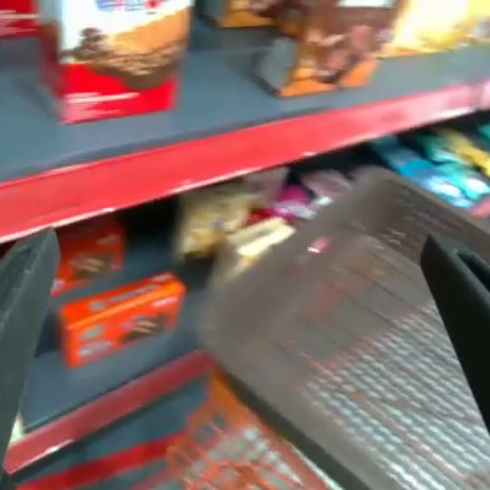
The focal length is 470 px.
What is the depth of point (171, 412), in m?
1.038
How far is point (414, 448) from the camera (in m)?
0.391
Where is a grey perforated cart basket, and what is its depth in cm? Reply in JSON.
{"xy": [323, 334], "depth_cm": 45.6}
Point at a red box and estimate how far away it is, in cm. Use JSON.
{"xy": [120, 38], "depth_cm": 33.8}
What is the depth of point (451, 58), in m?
0.658
